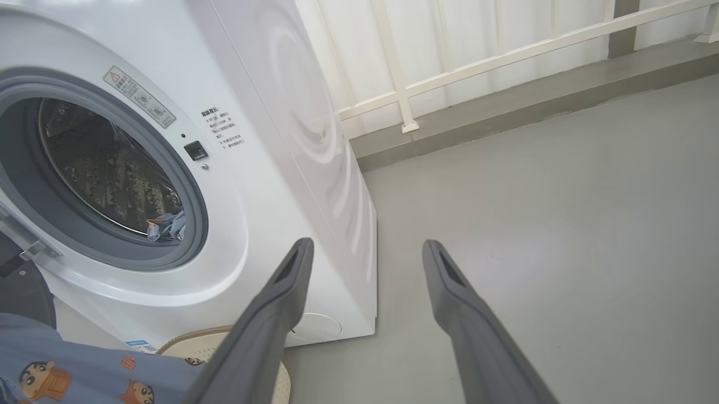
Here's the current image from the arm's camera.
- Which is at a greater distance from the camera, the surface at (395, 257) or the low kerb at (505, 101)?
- My answer is the low kerb at (505, 101).
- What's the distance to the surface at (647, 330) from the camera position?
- The surface at (647, 330) sits about 35.1 cm away.
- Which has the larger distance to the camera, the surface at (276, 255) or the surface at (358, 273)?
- The surface at (358, 273), by depth.
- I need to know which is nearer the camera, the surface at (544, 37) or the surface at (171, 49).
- Going with the surface at (171, 49).
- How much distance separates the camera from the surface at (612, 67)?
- Looks like 87.2 cm.
